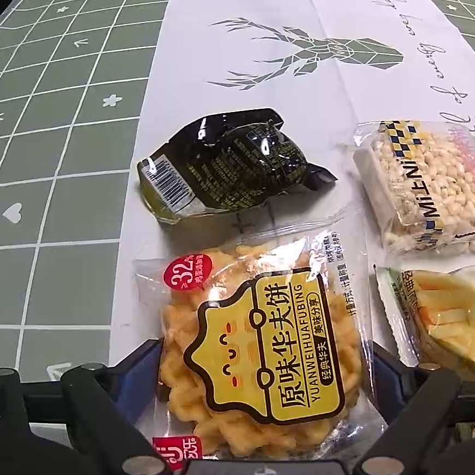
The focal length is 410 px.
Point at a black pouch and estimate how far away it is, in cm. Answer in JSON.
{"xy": [224, 165], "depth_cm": 20.5}
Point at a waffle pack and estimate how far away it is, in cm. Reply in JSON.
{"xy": [257, 351], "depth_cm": 13.8}
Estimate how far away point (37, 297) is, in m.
0.18
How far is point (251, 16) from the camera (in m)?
0.33
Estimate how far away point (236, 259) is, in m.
0.15
